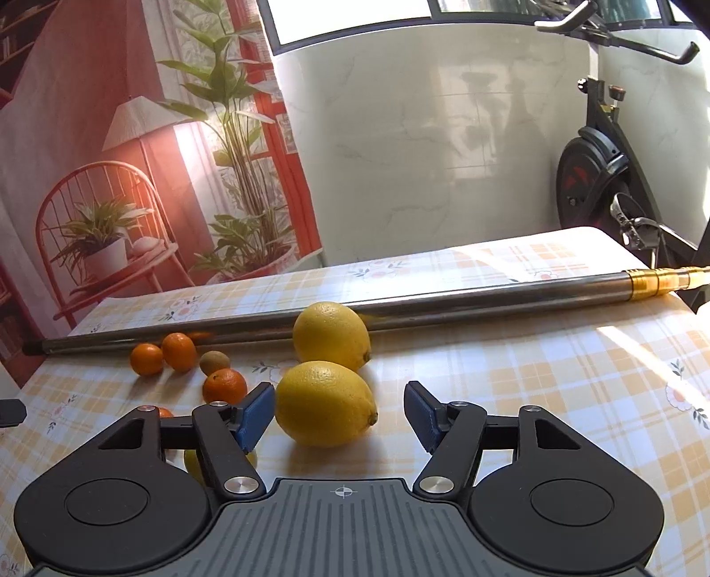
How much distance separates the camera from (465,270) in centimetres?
35.1

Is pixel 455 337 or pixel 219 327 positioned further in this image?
pixel 219 327

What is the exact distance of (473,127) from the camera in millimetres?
1082

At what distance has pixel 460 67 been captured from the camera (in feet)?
3.110

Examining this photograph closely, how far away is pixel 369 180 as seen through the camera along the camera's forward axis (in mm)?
1264

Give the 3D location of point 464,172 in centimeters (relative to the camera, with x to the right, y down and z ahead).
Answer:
(50.4, -56.0, 119.5)

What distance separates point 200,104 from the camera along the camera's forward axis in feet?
2.617

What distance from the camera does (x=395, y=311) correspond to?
279mm

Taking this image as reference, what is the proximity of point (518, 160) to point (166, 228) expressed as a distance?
4.360 feet

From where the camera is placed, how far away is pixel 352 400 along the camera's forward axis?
0.184 meters

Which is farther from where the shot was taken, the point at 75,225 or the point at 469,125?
the point at 469,125

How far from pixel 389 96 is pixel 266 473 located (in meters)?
1.288

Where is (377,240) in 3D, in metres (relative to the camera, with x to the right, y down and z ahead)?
(0.163, -0.304, 1.406)

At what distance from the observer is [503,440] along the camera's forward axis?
0.082 meters

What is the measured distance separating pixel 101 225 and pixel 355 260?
1040 millimetres

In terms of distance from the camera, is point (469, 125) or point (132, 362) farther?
point (469, 125)

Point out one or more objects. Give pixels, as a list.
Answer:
- exercise bike (617, 177)

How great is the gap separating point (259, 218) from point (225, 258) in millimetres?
173
